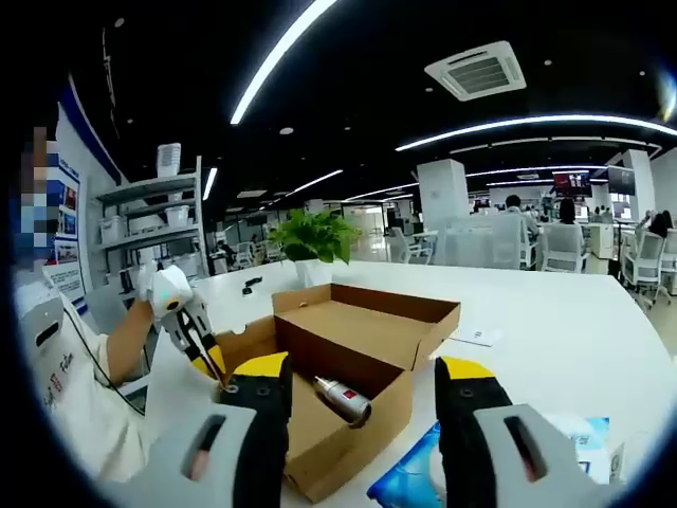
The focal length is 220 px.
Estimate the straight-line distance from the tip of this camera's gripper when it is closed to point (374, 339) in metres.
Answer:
0.185

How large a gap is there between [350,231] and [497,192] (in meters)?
5.277

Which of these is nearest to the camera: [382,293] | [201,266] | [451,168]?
[382,293]

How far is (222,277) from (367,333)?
1.542 m

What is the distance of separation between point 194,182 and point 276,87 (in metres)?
1.475

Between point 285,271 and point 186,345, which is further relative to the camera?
point 285,271

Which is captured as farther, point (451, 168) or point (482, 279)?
point (451, 168)

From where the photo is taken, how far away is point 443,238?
1.116 m

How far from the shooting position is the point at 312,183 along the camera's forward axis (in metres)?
5.086

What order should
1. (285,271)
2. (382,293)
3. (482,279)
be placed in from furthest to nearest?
(285,271), (482,279), (382,293)

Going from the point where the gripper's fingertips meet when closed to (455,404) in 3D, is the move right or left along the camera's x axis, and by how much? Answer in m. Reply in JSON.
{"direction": "right", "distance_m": 0.025}

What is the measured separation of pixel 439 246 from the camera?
44.56 inches

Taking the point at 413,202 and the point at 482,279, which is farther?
the point at 413,202

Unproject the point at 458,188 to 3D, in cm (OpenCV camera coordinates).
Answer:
(244.3, -166.4, 476.9)

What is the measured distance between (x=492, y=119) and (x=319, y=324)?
3911mm

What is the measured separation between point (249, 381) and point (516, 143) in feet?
18.122

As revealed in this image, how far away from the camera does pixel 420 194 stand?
5210 mm

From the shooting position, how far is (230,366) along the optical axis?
12.59 inches

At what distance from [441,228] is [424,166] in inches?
180.40

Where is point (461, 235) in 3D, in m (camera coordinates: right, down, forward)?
(0.535, -0.116, 1.043)

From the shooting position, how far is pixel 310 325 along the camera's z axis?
0.357 metres

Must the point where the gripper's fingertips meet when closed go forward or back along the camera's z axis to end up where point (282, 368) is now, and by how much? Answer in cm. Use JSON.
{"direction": "back", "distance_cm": 4.1}

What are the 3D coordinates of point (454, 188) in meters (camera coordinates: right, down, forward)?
(2.275, -1.616, 4.665)

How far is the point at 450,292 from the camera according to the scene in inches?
26.59

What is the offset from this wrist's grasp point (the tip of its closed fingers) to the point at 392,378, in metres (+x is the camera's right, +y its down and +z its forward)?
(0.027, 0.073, 0.083)

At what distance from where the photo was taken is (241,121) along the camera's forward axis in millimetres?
2356

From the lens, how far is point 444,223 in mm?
1130
